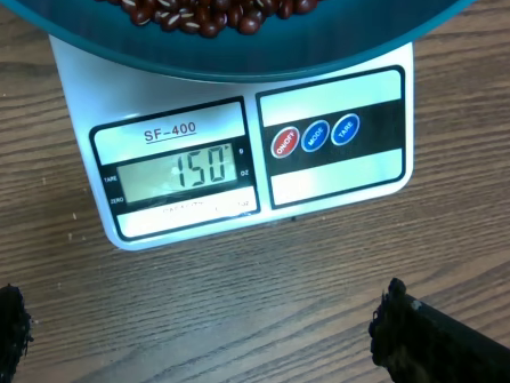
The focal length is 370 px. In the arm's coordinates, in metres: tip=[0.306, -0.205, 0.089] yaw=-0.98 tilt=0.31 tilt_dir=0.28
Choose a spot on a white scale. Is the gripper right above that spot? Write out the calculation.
White scale: at (216, 158)
Where the gripper would land: (191, 219)
Offset right in the picture: about 0.011 m
Offset up in the picture: about 0.030 m
Picture right, in the arm's axes = (cos(yaw), sin(yaw)) = (cos(-0.98), sin(-0.98)) = (0.557, -0.830)
Picture up, in the arm's axes = (-sin(yaw), cos(yaw)) = (0.830, 0.557)
Move = offset right * picture right + offset up * picture up = 0.011 * (0.557, -0.830) + 0.030 * (0.830, 0.557) = (0.031, 0.008) m
New position = tip + move = (0.306, -0.205) + (0.031, 0.008) = (0.337, -0.197) m
Length of the move = sqrt(0.031^2 + 0.008^2) = 0.032 m
Lined up (within 0.02 m)? 0.032 >= 0.02, so no
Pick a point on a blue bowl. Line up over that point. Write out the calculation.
Blue bowl: at (388, 6)
Where the gripper would land: (191, 219)
Offset right in the picture: about 0.053 m
Offset up in the picture: about 0.080 m
Picture right, in the arm's axes = (cos(yaw), sin(yaw)) = (cos(-0.98), sin(-0.98)) = (0.557, -0.830)
Picture up, in the arm's axes = (-sin(yaw), cos(yaw)) = (0.830, 0.557)
Move = offset right * picture right + offset up * picture up = 0.053 * (0.557, -0.830) + 0.080 * (0.830, 0.557) = (0.096, 0.001) m
New position = tip + move = (0.306, -0.205) + (0.096, 0.001) = (0.402, -0.204) m
Length of the move = sqrt(0.096^2 + 0.001^2) = 0.096 m
Lined up already (within 0.02 m)? 0.096 >= 0.02, so no
